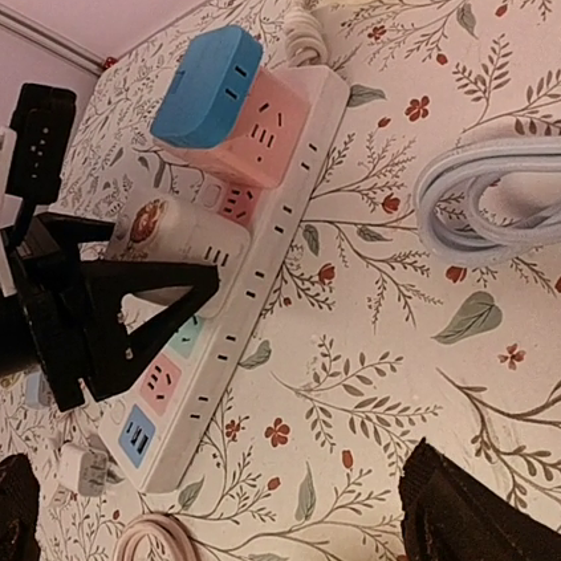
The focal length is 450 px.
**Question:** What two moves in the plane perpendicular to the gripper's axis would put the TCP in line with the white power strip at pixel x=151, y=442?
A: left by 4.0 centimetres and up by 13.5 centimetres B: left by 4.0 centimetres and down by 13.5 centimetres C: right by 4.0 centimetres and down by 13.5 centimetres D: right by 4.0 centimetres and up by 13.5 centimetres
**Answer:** B

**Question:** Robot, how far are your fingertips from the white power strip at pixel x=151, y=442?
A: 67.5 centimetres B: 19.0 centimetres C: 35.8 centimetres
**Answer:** B

